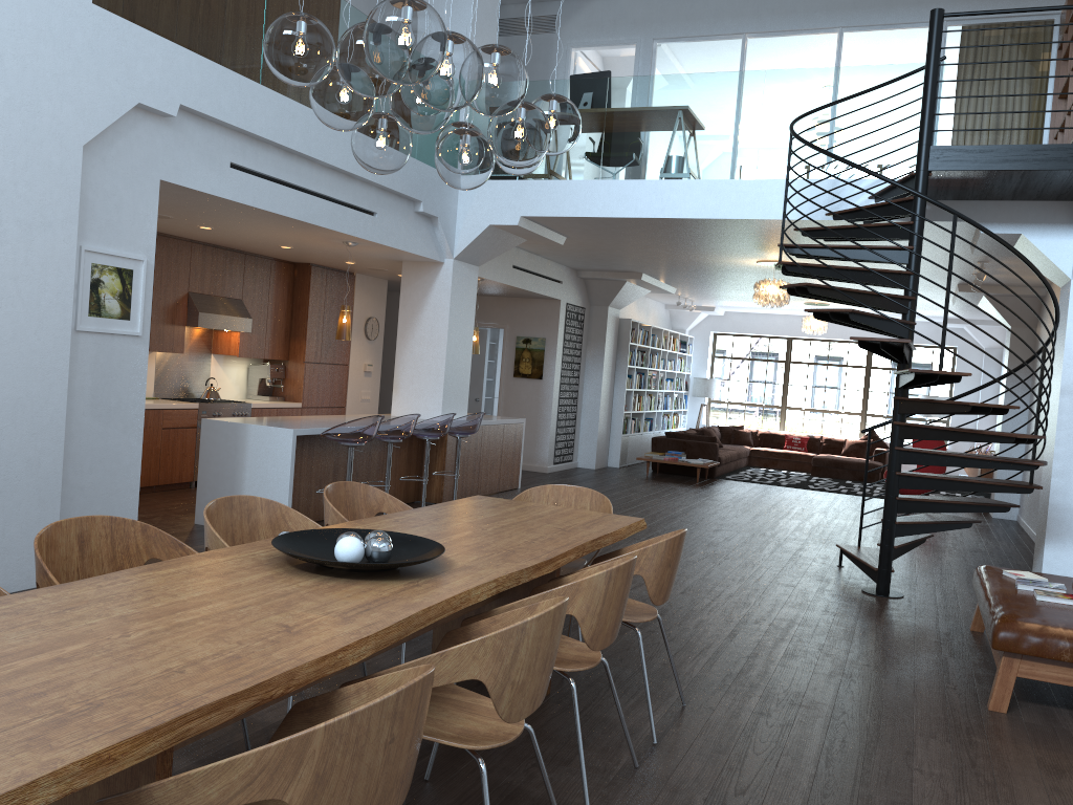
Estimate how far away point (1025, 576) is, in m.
5.595
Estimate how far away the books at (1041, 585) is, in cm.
529.6
